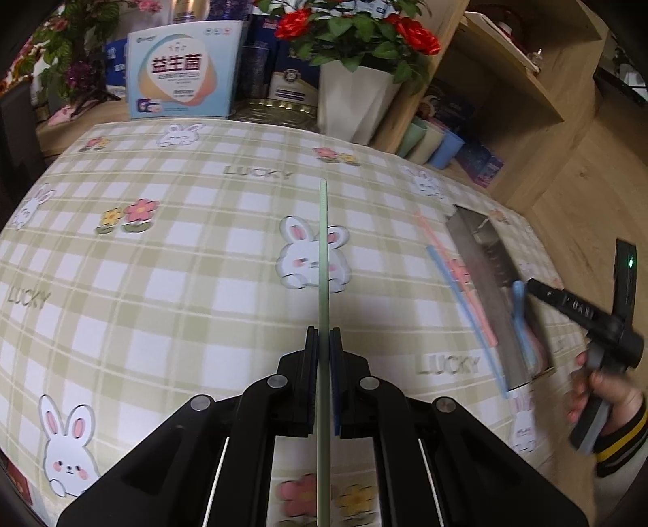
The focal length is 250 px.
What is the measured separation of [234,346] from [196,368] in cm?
3.5

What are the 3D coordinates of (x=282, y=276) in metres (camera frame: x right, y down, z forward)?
(-0.037, 0.006, 0.228)

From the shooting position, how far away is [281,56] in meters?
0.473

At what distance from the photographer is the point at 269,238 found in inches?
9.82

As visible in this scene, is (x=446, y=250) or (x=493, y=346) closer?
(x=493, y=346)

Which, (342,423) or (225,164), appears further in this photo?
(225,164)

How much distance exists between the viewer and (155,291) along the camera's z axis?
0.594ft

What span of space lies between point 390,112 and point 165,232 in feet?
1.585

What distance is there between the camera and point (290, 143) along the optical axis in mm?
384

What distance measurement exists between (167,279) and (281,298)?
0.346ft

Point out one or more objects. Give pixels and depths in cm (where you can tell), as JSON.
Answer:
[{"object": "white flower pot", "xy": [357, 101], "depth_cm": 39.0}, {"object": "bunny-print checked tablecloth", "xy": [170, 260], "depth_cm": 20.3}, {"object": "green chopstick", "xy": [323, 251]}]

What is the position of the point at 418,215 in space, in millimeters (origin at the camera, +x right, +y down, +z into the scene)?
(148, -84, 359)

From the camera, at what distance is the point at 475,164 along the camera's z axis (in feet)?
2.040

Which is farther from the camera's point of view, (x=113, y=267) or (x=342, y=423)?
(x=113, y=267)

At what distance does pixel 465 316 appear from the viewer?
0.264 metres

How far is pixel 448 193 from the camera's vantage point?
17.76 inches

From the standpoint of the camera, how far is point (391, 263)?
27.7 cm

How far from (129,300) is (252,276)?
0.118 meters
